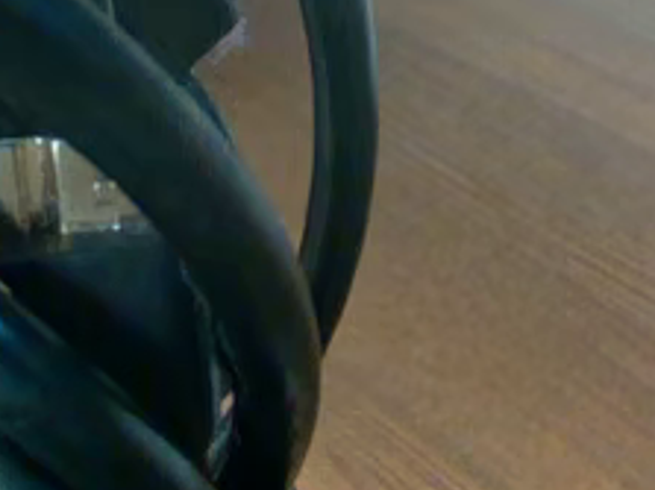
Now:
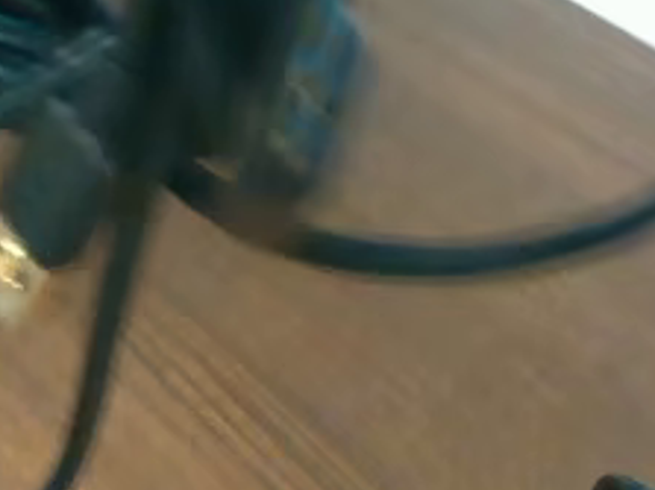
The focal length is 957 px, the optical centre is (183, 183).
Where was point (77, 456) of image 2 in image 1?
out of view
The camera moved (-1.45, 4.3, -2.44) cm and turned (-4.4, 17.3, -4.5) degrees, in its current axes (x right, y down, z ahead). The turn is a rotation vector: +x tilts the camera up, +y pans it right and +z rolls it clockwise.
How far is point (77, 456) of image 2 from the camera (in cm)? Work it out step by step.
Same point in image 1: out of view, so can't triangulate
Depth by eye ≈ 46.7 cm
